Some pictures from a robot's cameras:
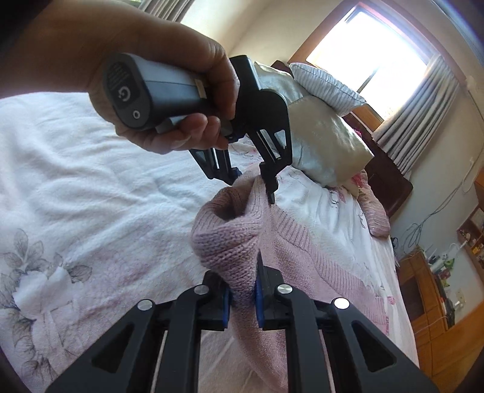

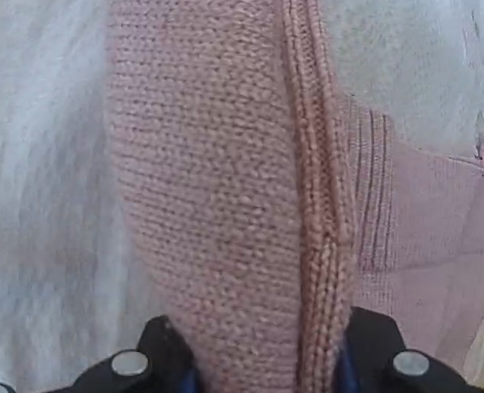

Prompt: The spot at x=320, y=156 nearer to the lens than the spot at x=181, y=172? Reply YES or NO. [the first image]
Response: NO

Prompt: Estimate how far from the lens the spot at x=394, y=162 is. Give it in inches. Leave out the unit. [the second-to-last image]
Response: 48.6

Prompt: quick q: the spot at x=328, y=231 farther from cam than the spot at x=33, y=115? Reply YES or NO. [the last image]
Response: NO

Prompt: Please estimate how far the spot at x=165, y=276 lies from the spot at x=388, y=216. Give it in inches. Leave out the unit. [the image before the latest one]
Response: 76.4

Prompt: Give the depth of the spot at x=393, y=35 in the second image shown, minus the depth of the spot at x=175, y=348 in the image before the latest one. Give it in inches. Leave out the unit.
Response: 9.2

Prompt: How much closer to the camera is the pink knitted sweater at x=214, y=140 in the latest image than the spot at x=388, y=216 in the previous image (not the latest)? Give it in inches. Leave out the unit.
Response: 51.3

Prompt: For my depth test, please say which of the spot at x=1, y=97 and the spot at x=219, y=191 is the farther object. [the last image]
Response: spot at x=1, y=97

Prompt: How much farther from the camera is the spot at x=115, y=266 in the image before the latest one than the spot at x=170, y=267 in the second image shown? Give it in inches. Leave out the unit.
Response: 2.0

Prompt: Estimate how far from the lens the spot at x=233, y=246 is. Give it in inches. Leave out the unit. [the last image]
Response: 3.6

